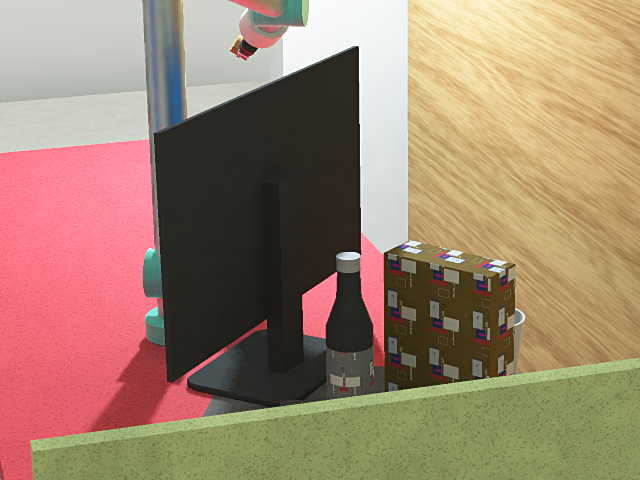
Compute the depth of pixel (375, 306) in camera coordinates. Give it in m.
Approximately 2.49 meters.

Could you tell me how far apart the bottle @ (349, 335) and the box @ (446, 317) really are? Give it in m.
Approximately 0.14 meters.

Can you tell how far pixel (511, 427) is from the camera? Give it in m.
Approximately 1.37 meters.

